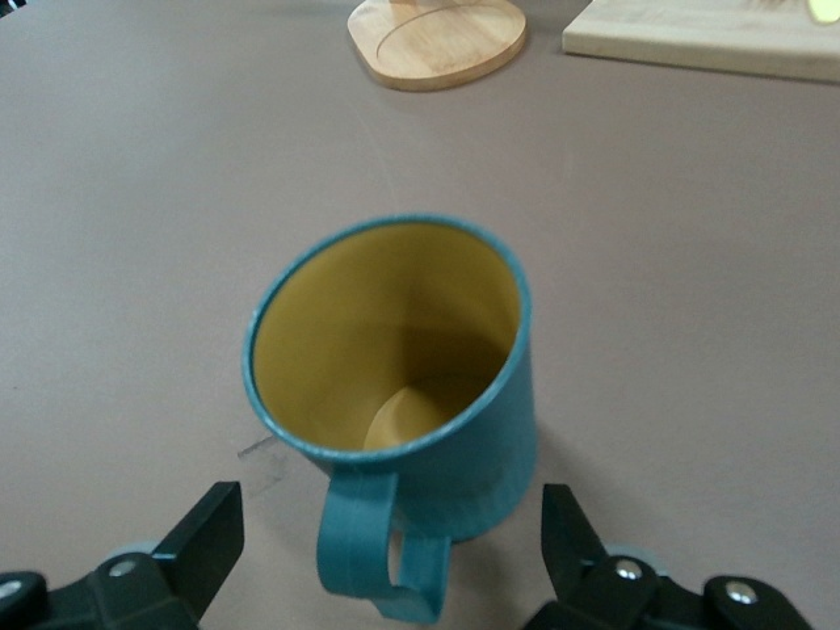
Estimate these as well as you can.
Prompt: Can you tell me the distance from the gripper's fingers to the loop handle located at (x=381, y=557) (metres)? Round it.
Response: 0.05

